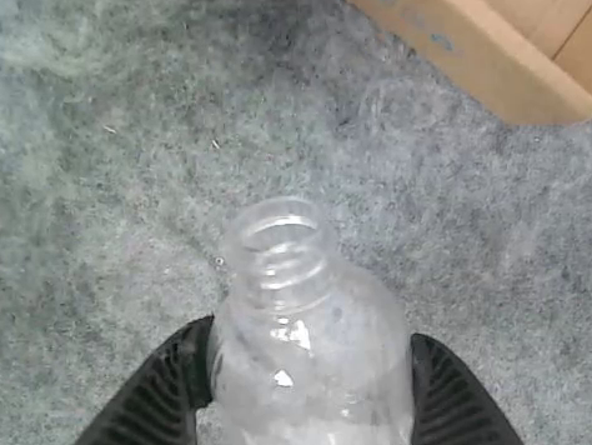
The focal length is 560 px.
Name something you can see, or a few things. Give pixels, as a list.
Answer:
- box [526, 40]
- clear bottle [300, 368]

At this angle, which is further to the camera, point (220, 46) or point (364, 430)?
point (220, 46)

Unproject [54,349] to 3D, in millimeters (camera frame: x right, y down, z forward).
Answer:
(-81, 43, 194)

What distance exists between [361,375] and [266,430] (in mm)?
24

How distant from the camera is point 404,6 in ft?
0.496

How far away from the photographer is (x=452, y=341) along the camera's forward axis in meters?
0.195

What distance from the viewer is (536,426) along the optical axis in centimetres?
19.9

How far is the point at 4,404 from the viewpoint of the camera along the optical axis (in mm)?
196

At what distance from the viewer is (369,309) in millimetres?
126

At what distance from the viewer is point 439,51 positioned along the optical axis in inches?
6.45

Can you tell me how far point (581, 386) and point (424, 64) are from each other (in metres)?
0.128

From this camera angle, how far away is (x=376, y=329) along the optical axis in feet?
0.409

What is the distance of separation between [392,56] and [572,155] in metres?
0.069

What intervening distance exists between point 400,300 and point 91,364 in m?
0.107

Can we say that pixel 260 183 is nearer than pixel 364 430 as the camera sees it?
No

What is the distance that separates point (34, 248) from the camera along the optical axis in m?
0.189

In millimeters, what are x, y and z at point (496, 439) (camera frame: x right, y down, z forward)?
(34, 36, 91)
